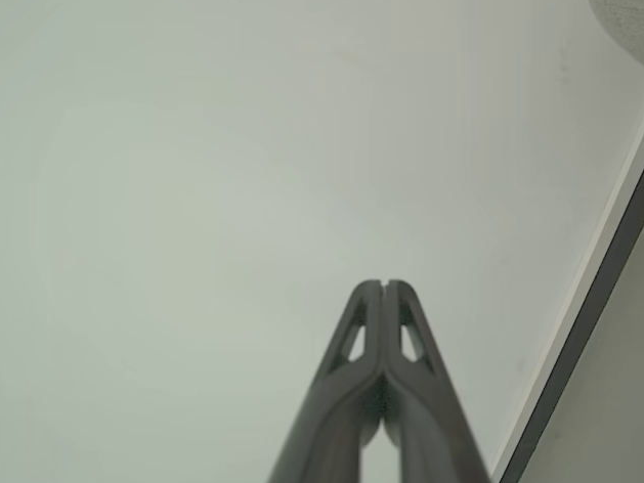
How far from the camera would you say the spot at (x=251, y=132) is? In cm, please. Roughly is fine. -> 66 cm
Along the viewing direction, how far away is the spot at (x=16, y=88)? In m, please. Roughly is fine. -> 0.65 m
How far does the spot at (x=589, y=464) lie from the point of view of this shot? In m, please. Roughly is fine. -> 0.75 m
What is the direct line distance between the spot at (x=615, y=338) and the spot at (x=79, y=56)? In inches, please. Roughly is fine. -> 33 in
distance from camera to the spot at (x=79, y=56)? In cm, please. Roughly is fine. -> 63 cm
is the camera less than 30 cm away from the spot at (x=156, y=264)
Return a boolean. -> false
